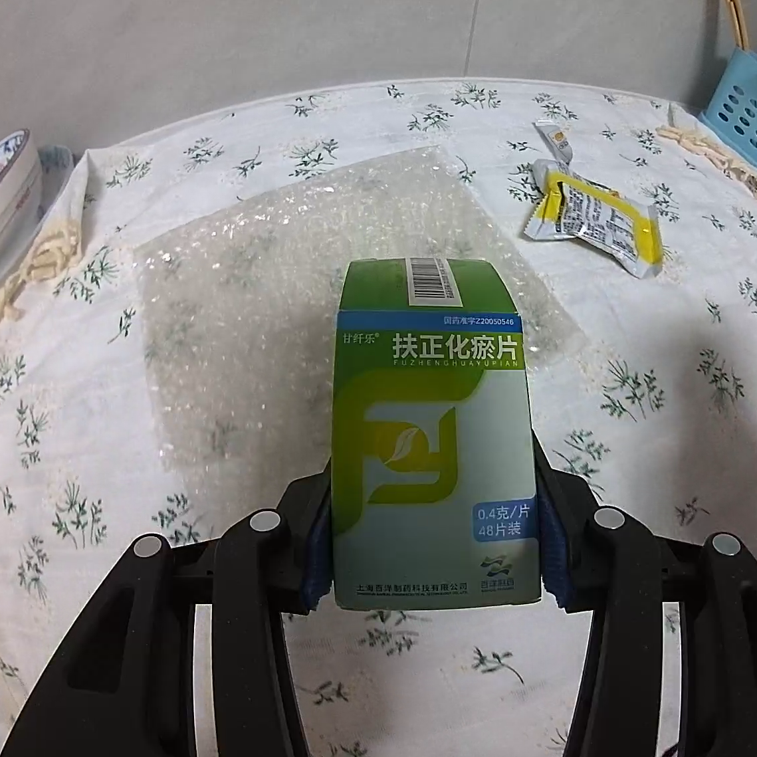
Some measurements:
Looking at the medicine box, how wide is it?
0.047 metres

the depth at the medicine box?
0.092 metres

